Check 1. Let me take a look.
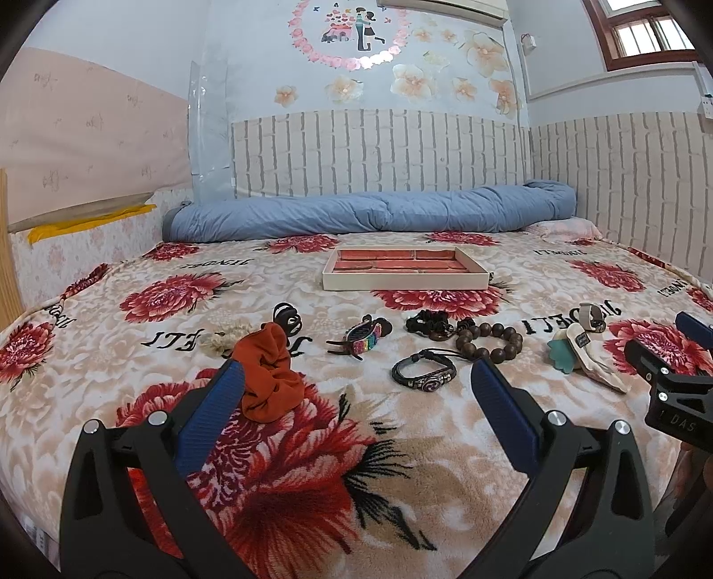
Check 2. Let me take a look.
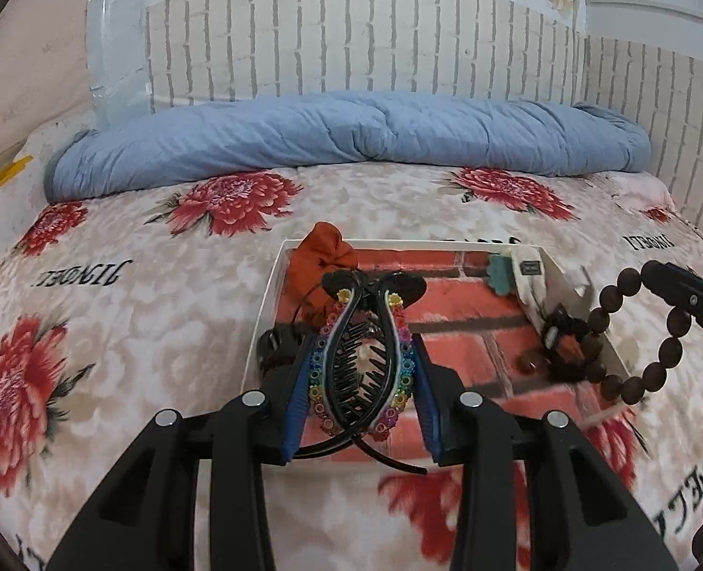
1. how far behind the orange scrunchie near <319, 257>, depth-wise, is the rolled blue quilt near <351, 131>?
300 mm
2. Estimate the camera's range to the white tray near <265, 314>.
251 mm
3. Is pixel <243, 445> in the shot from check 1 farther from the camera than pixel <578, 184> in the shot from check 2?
no
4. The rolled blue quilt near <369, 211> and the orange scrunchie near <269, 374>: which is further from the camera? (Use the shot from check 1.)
the rolled blue quilt
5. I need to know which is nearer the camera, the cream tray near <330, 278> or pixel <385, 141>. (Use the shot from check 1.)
the cream tray near <330, 278>
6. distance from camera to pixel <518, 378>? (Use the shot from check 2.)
225 mm
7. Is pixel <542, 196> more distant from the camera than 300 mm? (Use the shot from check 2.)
yes
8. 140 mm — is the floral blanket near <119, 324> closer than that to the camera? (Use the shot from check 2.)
no
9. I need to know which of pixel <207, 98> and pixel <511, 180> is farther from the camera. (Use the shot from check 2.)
pixel <207, 98>
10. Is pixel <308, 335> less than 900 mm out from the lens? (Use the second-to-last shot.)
yes
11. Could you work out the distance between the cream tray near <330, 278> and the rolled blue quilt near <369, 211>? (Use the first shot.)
628 mm
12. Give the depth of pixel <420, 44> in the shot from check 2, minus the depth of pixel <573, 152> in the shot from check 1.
-237 mm
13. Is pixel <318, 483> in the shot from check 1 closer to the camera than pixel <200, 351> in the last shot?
yes
